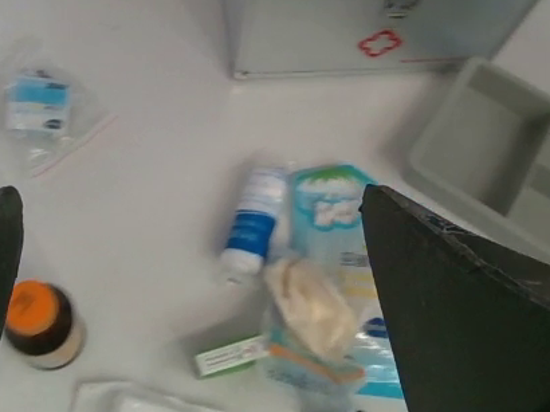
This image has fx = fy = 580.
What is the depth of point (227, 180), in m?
0.481
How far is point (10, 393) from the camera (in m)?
0.388
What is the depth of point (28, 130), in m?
0.480
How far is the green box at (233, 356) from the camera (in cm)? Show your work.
Physical size: about 4.7 cm
Edges: (197, 369), (265, 346)
Size in the image = sqrt((265 - 197)^2 + (369 - 346)^2) = 72 px
Depth = focal length * physical size / size in the image = 580 * 4.7 / 72 = 37.9 cm
